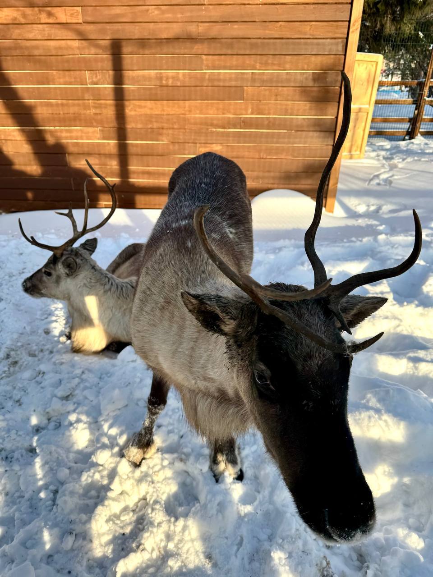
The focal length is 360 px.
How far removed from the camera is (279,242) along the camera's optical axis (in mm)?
4695

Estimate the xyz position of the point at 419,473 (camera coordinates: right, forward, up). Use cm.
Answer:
(107, 191, -97)

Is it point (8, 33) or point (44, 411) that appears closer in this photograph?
point (44, 411)

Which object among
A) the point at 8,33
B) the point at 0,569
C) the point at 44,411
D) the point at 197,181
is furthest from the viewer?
the point at 8,33

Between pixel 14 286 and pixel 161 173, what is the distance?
9.26 feet

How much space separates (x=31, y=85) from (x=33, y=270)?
9.51 ft

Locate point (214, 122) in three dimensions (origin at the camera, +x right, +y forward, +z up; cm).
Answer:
(-3, 527, 241)

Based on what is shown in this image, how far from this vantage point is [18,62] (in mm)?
5117

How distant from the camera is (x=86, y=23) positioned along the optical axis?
4863 millimetres

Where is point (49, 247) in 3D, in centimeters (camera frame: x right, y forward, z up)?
(-145, 316, 36)

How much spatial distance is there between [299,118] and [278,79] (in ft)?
1.91

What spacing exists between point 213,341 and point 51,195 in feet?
17.3

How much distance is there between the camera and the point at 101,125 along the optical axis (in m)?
5.40

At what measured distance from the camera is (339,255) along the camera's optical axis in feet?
13.8

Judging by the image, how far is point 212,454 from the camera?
2.14 meters

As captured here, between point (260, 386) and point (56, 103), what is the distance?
18.5 feet

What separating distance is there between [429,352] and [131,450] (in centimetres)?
216

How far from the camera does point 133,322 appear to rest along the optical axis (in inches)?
88.0

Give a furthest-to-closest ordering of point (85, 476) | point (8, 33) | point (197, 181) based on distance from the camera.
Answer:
point (8, 33) > point (197, 181) > point (85, 476)

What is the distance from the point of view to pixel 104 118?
17.6 feet

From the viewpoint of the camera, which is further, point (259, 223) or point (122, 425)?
point (259, 223)

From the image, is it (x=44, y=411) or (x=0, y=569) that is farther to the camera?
(x=44, y=411)

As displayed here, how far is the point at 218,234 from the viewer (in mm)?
2539
